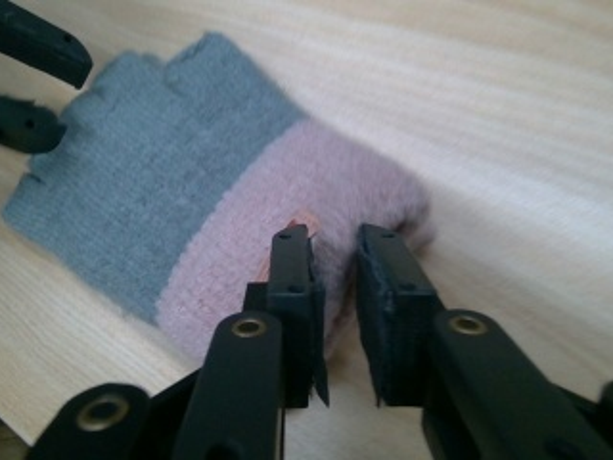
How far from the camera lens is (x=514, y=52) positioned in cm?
15.4

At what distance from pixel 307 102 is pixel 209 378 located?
13.2cm

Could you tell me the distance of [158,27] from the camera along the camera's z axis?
0.642 ft

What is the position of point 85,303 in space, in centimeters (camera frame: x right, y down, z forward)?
(-8.9, 3.0, 16.5)

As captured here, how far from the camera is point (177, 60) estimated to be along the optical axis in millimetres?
181

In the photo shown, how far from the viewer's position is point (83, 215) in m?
0.166

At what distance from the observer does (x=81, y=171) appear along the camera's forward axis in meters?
0.173

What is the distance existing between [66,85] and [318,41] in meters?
0.125

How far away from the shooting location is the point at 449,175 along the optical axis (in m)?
0.147

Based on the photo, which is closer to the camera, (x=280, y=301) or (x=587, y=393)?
(x=280, y=301)

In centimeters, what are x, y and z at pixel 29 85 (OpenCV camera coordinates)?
(-13.9, -7.3, 20.5)

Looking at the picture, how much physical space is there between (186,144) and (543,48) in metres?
0.138

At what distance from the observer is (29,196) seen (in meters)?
0.176

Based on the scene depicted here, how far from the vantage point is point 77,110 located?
17.8 centimetres

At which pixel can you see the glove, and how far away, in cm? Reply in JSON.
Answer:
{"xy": [171, 161], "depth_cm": 16.3}

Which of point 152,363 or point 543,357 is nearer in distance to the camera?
point 543,357

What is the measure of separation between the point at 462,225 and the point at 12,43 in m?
0.177
